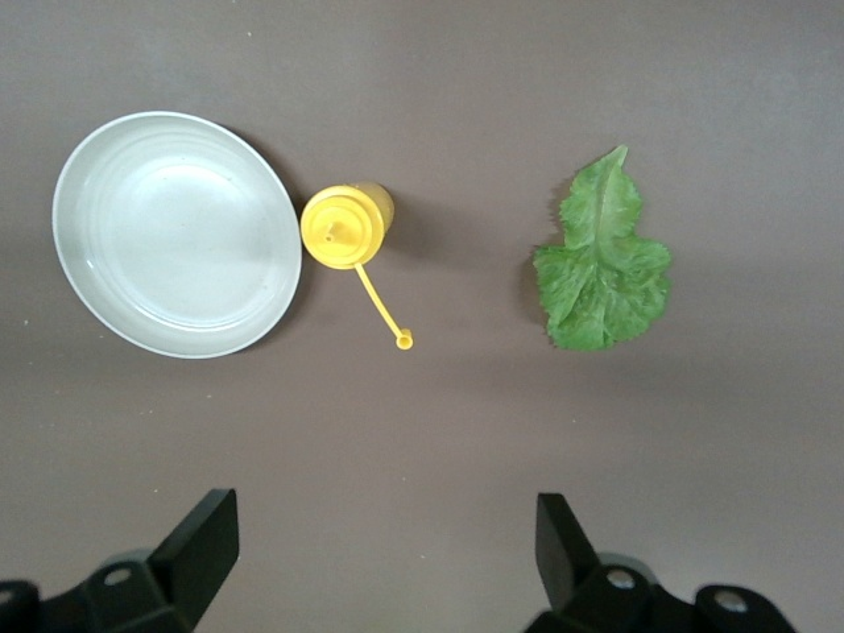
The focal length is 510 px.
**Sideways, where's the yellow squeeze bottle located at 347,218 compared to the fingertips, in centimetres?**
It comes to 3.0 centimetres to the left.

